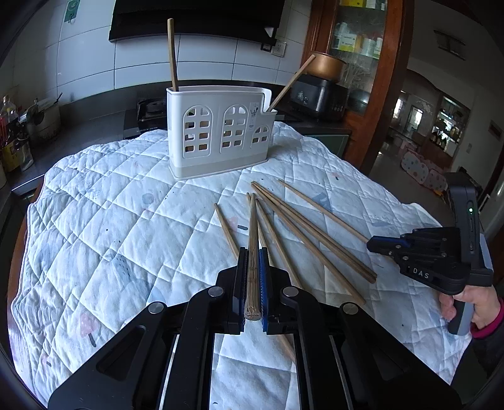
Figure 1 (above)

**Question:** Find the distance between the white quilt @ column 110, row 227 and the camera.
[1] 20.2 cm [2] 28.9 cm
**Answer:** [1]

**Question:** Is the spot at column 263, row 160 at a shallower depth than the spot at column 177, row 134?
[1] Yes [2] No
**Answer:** [2]

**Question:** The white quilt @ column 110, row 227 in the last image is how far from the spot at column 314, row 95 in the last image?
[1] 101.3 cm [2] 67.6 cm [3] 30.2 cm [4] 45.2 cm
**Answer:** [1]

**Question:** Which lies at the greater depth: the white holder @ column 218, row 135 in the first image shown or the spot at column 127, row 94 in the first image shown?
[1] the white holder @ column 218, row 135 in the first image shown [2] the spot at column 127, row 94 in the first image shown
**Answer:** [2]

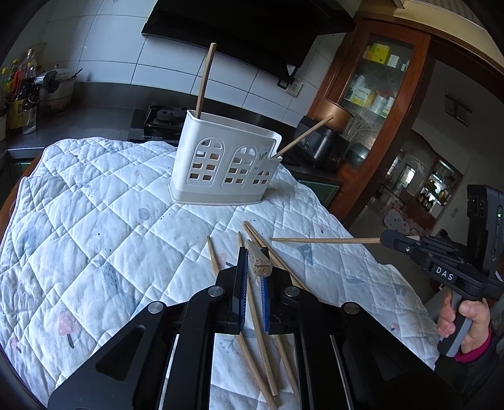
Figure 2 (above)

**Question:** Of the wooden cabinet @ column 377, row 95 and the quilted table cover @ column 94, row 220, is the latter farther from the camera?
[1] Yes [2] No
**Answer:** [2]

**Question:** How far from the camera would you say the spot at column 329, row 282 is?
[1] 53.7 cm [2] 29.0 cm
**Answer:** [2]

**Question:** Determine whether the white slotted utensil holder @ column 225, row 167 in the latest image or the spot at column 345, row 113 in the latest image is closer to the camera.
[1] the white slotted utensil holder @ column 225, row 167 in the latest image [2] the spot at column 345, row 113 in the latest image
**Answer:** [1]

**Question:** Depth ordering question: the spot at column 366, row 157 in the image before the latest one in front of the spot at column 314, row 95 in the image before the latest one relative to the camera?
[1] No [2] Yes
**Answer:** [1]

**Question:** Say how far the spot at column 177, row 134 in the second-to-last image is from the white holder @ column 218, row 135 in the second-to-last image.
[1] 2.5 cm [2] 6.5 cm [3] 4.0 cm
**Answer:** [2]

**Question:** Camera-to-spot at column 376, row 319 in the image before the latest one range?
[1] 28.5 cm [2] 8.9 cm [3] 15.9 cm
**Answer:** [3]

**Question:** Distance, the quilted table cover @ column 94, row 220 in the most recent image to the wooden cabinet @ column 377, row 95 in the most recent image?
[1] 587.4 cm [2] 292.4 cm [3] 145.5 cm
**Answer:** [3]

